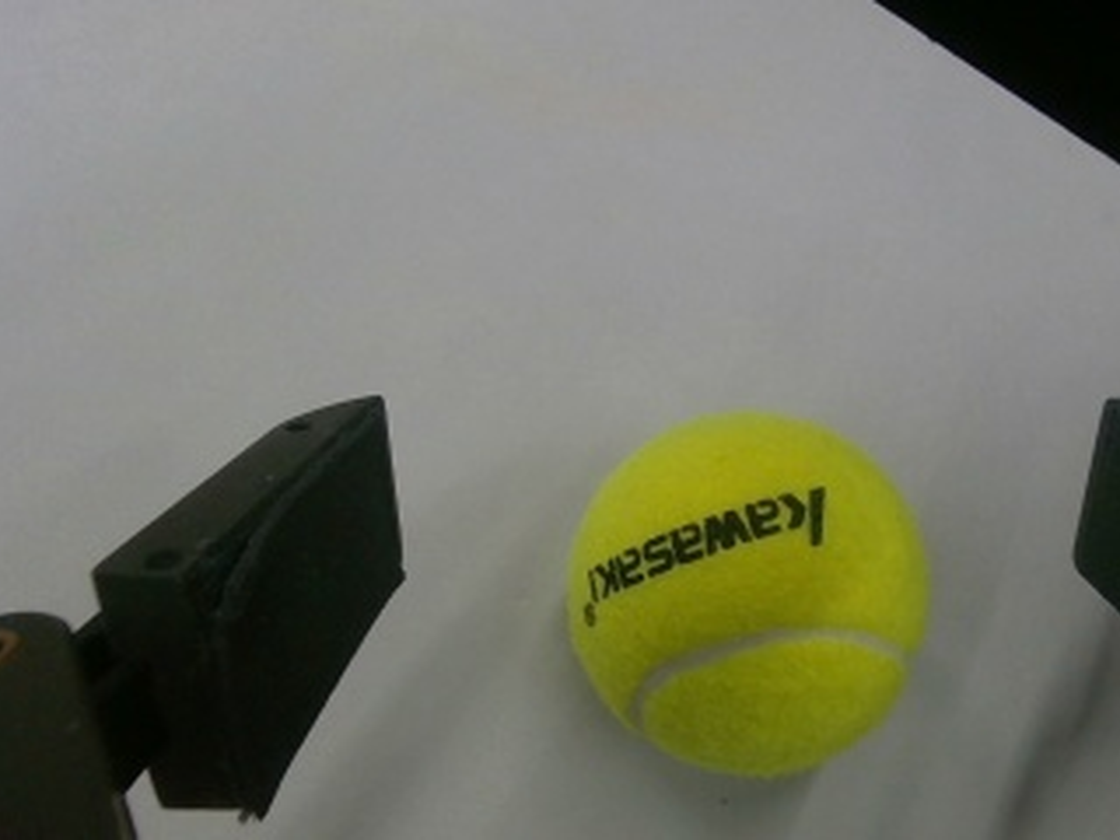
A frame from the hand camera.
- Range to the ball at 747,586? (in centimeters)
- 11.4cm
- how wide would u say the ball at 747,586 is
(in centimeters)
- 5.9cm
